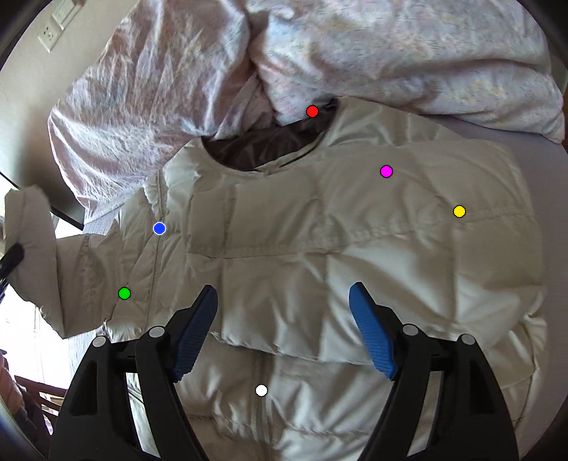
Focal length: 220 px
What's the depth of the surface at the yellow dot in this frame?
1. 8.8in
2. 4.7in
2
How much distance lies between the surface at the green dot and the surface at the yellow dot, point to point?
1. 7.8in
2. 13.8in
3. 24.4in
2
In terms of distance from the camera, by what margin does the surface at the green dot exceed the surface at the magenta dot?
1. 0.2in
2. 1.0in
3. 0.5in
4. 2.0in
4
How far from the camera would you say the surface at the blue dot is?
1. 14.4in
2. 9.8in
2
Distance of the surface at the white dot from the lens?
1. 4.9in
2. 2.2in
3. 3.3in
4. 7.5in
1
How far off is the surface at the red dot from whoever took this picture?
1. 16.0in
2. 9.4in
2
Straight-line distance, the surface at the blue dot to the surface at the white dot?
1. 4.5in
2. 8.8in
2
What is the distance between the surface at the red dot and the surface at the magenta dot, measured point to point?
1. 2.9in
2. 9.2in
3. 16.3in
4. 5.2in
4
